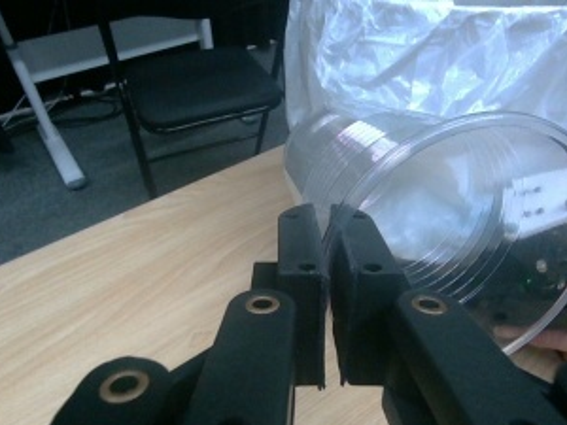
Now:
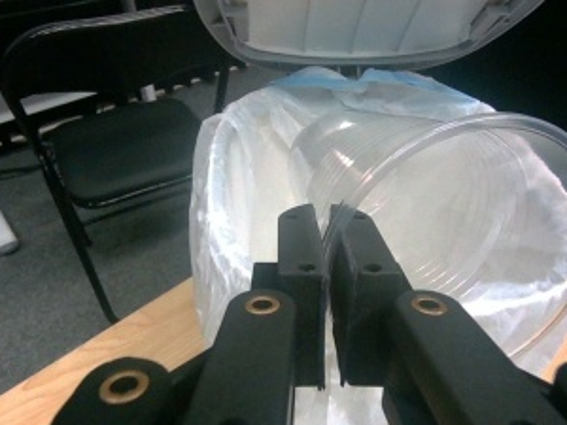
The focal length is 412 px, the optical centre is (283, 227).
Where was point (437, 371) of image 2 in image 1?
on the gripper
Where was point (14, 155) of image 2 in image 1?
[82, 108]
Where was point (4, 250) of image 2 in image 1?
[74, 185]
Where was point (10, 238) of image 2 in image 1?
[79, 175]
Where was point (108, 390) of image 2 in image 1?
on the gripper
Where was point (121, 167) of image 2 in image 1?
[189, 99]
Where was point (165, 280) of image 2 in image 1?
hidden
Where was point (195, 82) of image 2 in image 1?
[251, 49]
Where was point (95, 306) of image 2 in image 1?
hidden
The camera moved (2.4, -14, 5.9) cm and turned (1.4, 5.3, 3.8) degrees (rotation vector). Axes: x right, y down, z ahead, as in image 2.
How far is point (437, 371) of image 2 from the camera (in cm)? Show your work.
Same point in image 1: it moves with the camera, so can't triangulate
Estimated depth ≈ 5.7 cm
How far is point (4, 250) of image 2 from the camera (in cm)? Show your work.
Same point in image 1: (74, 185)
Lens distortion: small
Without the rotation = (74, 185) rotated by (-1.4, -5.3, -3.8) degrees = (22, 209)
Disparity in y = 209 - 250 = -41 px
Pixels from centre = 209 - 227 = -18 px
Depth = (focal length · move down - pixels from centre · move ahead) / disparity = (412 · (-14) - (-18) · 5.9) / (-41) = (-5768 - (-106.2)) / (-41) = -5661.8 / (-41) = 138.1 cm
